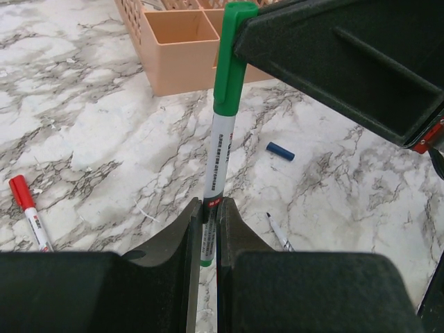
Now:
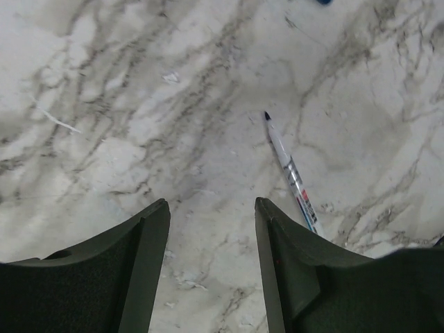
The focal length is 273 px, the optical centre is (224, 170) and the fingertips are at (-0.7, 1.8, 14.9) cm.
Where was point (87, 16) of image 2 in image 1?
[169, 164]
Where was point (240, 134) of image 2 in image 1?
[253, 226]
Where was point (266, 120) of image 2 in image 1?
[268, 217]
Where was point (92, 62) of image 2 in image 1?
[169, 185]
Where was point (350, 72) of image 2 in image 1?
[313, 192]
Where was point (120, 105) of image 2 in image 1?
[182, 207]
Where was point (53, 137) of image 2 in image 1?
[142, 223]
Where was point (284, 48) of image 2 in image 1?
[273, 180]
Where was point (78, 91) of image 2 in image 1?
[160, 199]
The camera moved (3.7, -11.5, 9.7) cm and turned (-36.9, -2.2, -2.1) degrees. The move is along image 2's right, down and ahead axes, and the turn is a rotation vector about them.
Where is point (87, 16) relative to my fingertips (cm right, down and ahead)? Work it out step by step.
Same point in image 1: (169, 164)
Lens distortion: small
With the camera's turn undone = (169, 164) rotated by (36.9, 2.2, 2.1) degrees = (171, -46)
Parallax in x = 171 - 87 = 84 px
Pixels from centre = 171 - 224 = -53 px
Depth = (focal length * move right - pixels from centre * move ahead) / parallax = (273 * 3.7 - (-53) * 9.7) / 84 = (1010.1 - (-514.1)) / 84 = 1524.2 / 84 = 18.1 cm
Right of the camera = (x - centre x) * depth / focal length = (87 - 224) * 18.1 / 273 = -9.1 cm
Down from the camera = (y - centre y) * depth / focal length = (16 - 170) * 18.1 / 273 = -10.2 cm
From the fingertips = (right, down, depth) - fingertips = (-9.1, -10.2, 18.1) - (-0.7, 1.8, 14.9) = (-8.4, -12.0, 3.2) cm
If I closed now, would that point be between the fingertips? no
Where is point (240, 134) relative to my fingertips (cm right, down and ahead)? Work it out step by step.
Same point in image 1: (253, 226)
Lens distortion: small
With the camera's turn undone = (253, 226) rotated by (36.9, 2.2, 2.1) degrees = (268, 42)
Parallax in y = 42 - 134 = -92 px
Pixels from centre = 42 - 170 = -128 px
Depth = (focal length * move down - pixels from centre * move ahead) / parallax = (273 * (-11.5) - (-128) * 9.7) / (-92) = (-3139.5 - (-1241.6)) / (-92) = -1897.9 / (-92) = 20.6 cm
Right of the camera = (x - centre x) * depth / focal length = (240 - 224) * 20.6 / 273 = 1.2 cm
Down from the camera = (y - centre y) * depth / focal length = (134 - 170) * 20.6 / 273 = -2.7 cm
From the fingertips = (right, down, depth) - fingertips = (1.2, -2.7, 20.6) - (-0.7, 1.8, 14.9) = (1.9, -4.5, 5.7) cm
If I closed now, would that point be between the fingertips? no
